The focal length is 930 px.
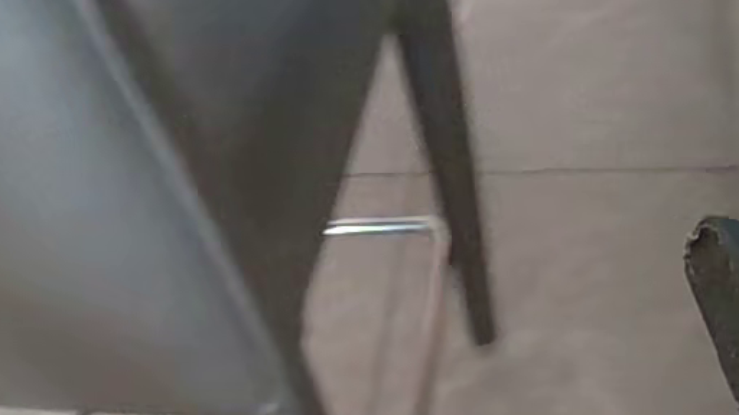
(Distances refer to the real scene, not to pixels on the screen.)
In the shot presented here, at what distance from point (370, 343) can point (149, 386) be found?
62.6cm

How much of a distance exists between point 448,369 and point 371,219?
0.715ft

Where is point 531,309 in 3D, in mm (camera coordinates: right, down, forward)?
(154, 103, 943)

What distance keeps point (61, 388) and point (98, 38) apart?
17.1 centimetres

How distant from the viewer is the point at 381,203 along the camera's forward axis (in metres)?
1.076

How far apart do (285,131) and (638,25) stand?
35.57 inches

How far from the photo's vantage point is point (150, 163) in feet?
0.799

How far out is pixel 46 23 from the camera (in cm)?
21.0

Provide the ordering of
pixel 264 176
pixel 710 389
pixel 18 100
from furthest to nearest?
pixel 710 389
pixel 264 176
pixel 18 100

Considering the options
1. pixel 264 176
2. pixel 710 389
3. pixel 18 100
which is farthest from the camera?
pixel 710 389

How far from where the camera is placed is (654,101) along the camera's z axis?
1107mm

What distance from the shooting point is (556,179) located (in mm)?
1053

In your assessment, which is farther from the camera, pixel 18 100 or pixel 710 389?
pixel 710 389

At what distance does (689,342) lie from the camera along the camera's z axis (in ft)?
2.930

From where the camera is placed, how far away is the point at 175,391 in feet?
1.065

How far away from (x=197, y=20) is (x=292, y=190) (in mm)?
131

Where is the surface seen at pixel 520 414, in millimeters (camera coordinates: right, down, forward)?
(133, 193, 867)

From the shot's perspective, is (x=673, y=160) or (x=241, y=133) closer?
(x=241, y=133)

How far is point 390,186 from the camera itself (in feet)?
3.578

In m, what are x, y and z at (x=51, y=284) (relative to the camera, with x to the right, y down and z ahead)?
(-0.103, 0.025, 0.286)

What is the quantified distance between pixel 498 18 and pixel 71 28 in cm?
108.1

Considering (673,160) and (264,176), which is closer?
(264,176)

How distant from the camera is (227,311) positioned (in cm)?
29.1
